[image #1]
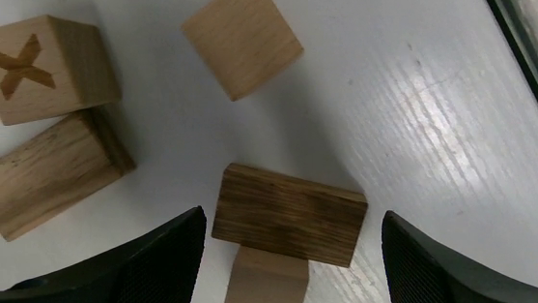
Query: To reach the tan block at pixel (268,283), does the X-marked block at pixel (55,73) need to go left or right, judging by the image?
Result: right
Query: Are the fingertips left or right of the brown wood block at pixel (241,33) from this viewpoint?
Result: right
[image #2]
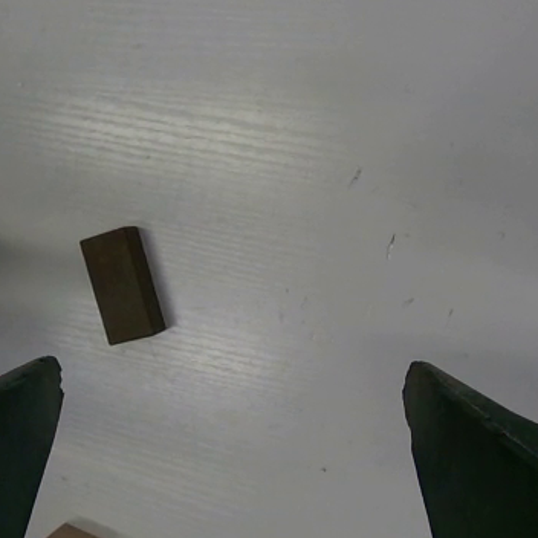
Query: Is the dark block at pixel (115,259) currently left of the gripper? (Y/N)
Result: Y.
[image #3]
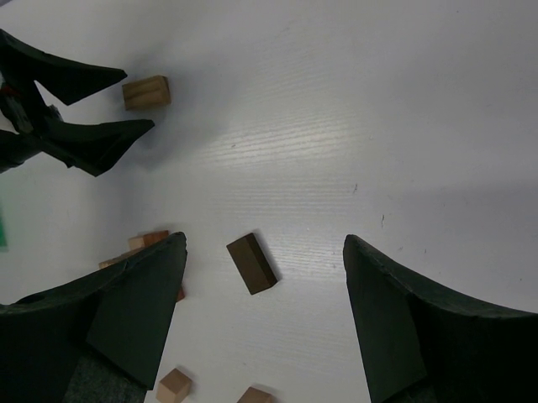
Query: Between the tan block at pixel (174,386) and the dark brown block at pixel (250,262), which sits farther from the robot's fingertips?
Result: tan block
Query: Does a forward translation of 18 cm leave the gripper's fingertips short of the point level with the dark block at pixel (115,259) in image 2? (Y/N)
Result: N.
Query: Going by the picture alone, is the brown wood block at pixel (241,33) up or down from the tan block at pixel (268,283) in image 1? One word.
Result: up
